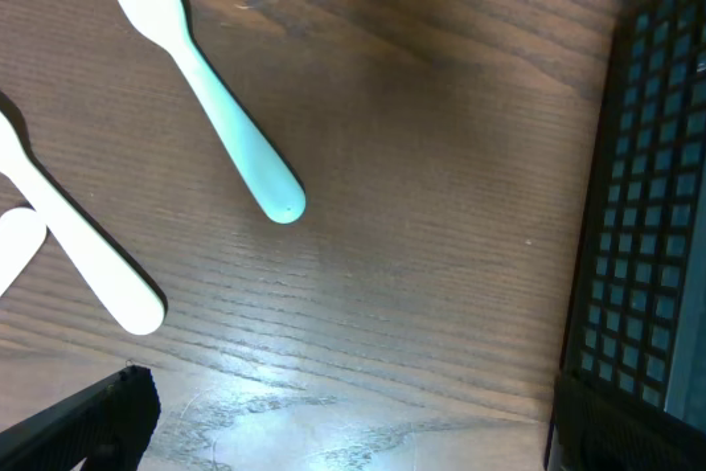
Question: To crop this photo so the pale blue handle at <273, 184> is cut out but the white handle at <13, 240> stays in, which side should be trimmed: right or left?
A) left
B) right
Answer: B)

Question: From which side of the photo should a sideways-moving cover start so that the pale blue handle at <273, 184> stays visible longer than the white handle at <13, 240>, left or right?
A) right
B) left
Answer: B)

